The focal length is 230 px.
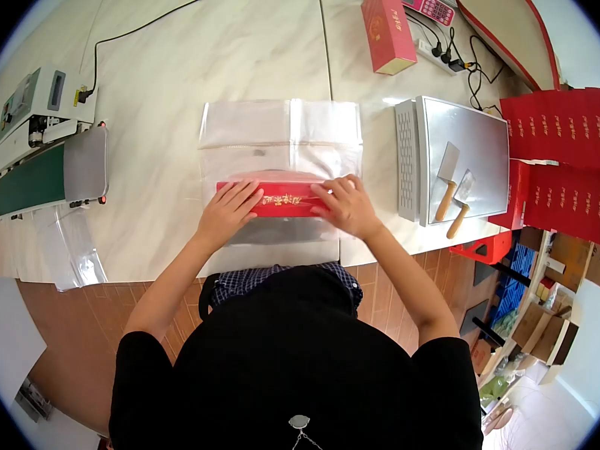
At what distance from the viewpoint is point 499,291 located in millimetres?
1775

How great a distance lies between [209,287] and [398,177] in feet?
1.824

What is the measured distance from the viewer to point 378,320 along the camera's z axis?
5.021 feet

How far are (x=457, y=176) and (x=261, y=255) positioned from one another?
21.34 inches

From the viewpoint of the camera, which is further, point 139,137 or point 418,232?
point 418,232

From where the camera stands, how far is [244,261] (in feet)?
1.876

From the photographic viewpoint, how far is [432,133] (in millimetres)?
435

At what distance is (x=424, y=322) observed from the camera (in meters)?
0.321

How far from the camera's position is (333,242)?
0.615m

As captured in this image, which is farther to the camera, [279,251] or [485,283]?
[485,283]

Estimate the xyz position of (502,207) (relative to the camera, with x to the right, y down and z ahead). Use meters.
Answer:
(0.662, -0.060, 0.541)

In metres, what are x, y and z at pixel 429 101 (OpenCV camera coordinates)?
(0.298, -0.287, 0.418)

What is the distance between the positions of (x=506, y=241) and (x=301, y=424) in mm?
1680

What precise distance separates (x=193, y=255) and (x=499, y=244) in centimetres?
167.0

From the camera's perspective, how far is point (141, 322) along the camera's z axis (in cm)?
27.9

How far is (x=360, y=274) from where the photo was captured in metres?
1.580

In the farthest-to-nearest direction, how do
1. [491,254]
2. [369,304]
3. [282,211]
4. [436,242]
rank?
[369,304], [491,254], [436,242], [282,211]

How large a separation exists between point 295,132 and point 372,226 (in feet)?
0.945

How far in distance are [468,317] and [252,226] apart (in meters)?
2.707

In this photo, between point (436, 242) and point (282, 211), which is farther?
point (436, 242)

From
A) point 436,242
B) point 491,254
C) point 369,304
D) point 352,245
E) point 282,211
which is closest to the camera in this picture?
point 282,211

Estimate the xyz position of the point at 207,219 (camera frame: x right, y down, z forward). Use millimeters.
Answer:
(-165, -11, 391)

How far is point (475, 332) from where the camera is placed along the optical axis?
6.737ft
